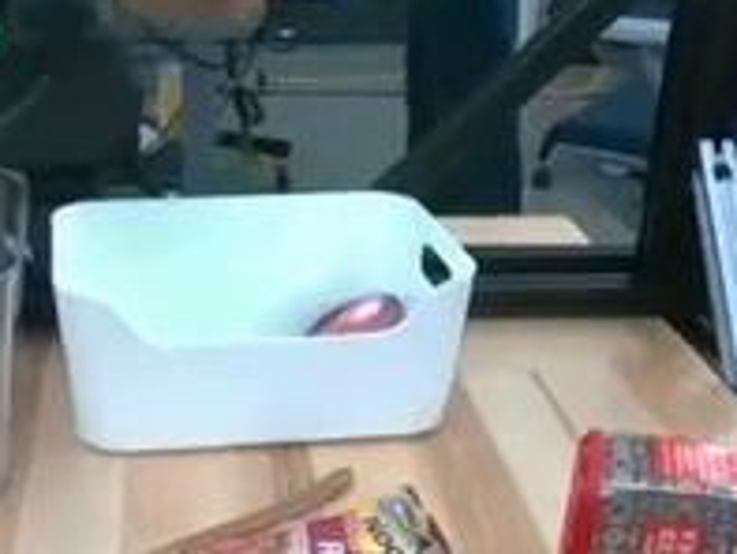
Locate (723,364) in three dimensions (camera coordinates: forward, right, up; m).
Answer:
(0.683, 0.192, -0.050)

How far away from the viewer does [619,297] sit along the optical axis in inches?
29.74

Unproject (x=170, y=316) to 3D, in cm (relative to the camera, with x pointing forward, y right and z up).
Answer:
(66.6, -11.1, -2.2)

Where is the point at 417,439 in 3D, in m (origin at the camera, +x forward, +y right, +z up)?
(0.592, 0.022, -0.080)

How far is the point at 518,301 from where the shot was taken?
0.745 m

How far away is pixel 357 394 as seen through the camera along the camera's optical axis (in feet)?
1.849

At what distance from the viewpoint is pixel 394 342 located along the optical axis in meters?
0.554

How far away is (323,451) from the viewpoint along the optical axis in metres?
0.573

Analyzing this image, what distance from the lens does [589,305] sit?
0.752m

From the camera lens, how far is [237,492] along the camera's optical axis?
0.535 m

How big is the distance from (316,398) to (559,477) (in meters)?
0.118

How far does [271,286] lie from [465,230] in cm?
25.1

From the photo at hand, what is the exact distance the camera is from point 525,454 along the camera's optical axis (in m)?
0.584

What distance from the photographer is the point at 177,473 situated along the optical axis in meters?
0.545

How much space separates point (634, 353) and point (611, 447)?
255 mm
